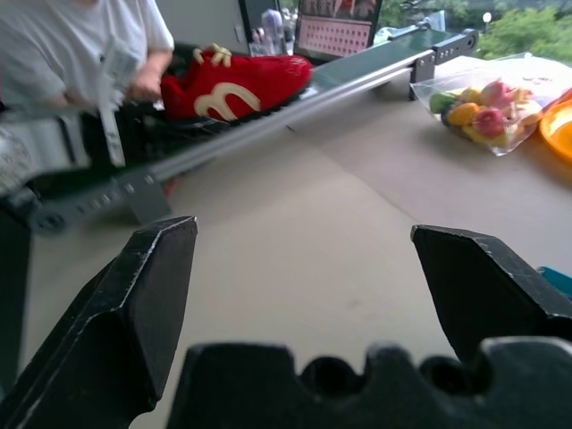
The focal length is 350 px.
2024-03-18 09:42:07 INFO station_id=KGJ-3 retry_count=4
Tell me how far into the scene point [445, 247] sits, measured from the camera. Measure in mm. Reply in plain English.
About 87 mm from the camera.

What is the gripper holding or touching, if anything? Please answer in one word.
Nothing

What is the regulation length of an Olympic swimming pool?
50 metres

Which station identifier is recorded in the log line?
The recorded station identifier is KGJ-3.

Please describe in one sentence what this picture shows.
The picture shows a pale work surface seen between two dark gripper jaws, with a red and cream item on a green conveyor beside a person in a white shirt, and a clear bag of colourful items near a window.

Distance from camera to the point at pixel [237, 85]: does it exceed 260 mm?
Yes

